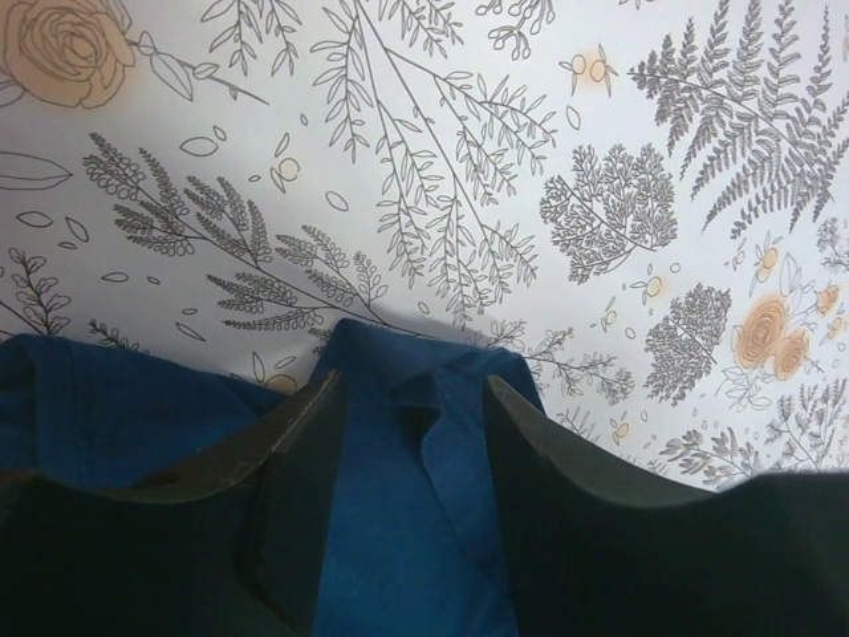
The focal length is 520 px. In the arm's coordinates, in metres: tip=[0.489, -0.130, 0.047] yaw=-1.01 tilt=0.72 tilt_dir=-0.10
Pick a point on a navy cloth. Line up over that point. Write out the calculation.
Navy cloth: at (98, 417)
Going straight down, the gripper lands at: (379, 360)
Error right in the image ~ -0.080 m
Error up in the image ~ -0.001 m
Image right, in the arm's axes = (cos(yaw), sin(yaw)) = (cos(-1.01), sin(-1.01)) = (0.532, -0.847)
Image up, in the arm's axes = (-sin(yaw), cos(yaw)) = (0.847, 0.532)
Move = error right * image right + error up * image up = -0.080 * (0.532, -0.847) + (-0.001) * (0.847, 0.532) = (-0.043, 0.067) m
New position = tip + move = (0.489, -0.130) + (-0.043, 0.067) = (0.446, -0.063) m
Distance to move = sqrt((-0.043)**2 + 0.067**2) = 0.080 m
Lined up before moving (within 0.02 m)? 0.080 >= 0.02, so no
